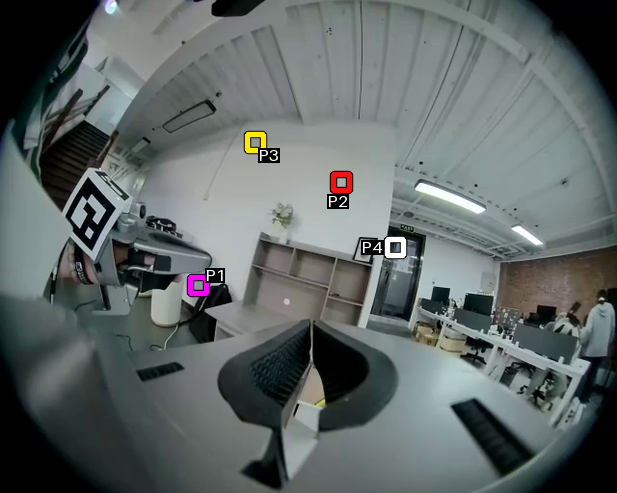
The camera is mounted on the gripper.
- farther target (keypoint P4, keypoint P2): keypoint P4
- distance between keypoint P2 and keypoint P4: 10 feet
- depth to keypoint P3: 5 feet
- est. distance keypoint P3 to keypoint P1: 6 feet
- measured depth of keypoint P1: 4 feet
